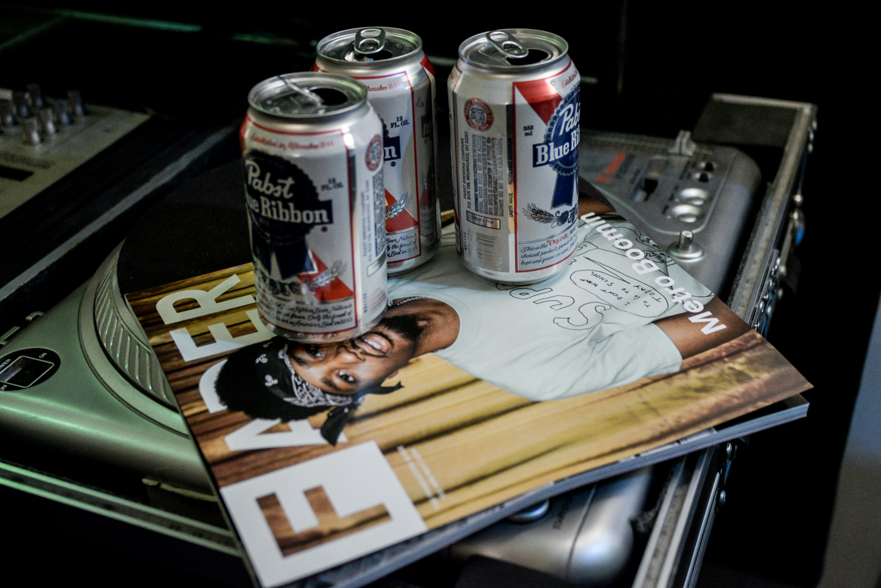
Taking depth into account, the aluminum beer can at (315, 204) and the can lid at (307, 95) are 5.1 cm apart.
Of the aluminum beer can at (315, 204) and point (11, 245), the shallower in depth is the aluminum beer can at (315, 204).
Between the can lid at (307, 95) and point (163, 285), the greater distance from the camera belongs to point (163, 285).
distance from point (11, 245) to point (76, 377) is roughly 14.0 cm
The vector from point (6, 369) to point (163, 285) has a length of 9.3 cm.
